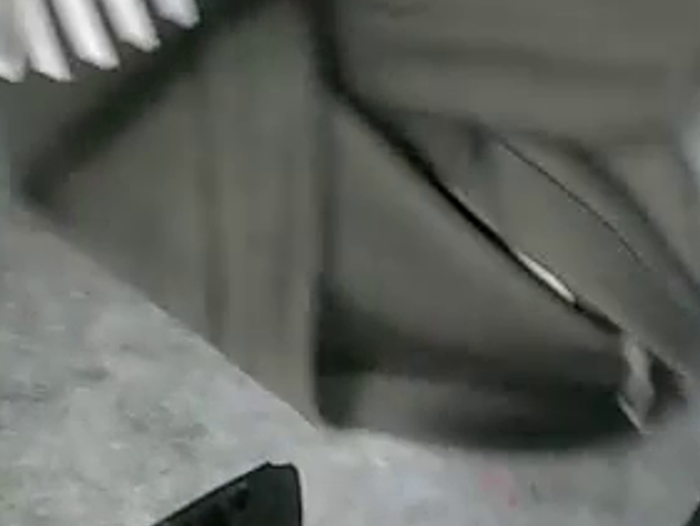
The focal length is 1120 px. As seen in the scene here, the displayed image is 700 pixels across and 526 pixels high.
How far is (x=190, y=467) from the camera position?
21.6cm

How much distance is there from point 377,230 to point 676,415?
2.60 inches

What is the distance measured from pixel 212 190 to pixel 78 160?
22 mm

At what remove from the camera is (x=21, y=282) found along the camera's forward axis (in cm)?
20.2

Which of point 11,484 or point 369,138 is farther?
point 11,484

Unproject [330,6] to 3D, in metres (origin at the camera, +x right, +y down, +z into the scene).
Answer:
(-0.003, -0.039, 0.173)

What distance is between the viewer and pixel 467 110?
18.1 cm

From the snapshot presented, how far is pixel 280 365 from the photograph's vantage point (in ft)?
0.67

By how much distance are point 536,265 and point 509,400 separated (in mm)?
27

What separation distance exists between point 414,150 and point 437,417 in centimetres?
5.1

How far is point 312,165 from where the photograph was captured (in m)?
0.19

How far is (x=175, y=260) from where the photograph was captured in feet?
0.65

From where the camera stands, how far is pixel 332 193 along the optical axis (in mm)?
190

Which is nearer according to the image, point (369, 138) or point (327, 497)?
point (369, 138)

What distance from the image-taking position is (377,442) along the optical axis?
21.2 centimetres

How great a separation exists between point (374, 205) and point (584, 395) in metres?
0.05

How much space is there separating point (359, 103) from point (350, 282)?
1.27 inches

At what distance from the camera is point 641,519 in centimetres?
21.5

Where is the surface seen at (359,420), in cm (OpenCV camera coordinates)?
(0.2, 2.9, 20.8)

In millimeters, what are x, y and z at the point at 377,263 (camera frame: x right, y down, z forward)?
(5, 0, 194)
